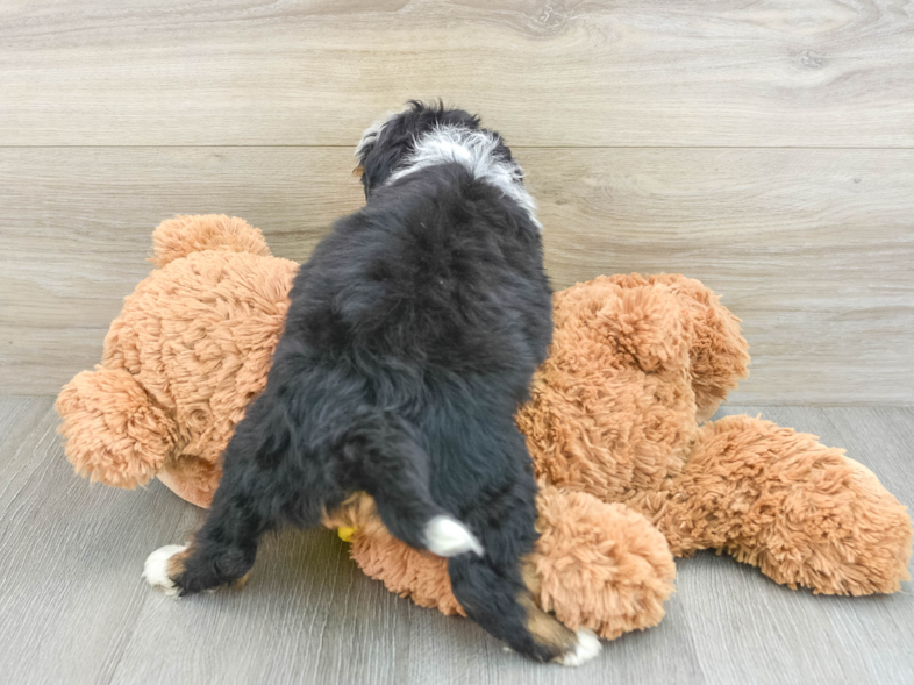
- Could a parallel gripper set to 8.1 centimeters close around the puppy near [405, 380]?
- No.
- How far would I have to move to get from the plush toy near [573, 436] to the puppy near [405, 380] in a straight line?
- About 14.9 centimeters.
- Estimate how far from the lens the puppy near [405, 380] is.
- About 65.8 centimeters.
